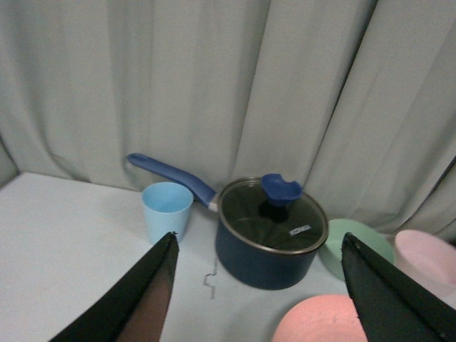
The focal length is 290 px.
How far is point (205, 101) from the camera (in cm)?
41.8
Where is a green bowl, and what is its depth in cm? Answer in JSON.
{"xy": [330, 252], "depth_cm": 44.1}
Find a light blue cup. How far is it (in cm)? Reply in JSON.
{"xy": [167, 199], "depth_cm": 46.0}
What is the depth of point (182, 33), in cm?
36.2
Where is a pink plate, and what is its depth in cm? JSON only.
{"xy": [322, 318], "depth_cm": 36.4}
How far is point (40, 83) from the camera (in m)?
0.425
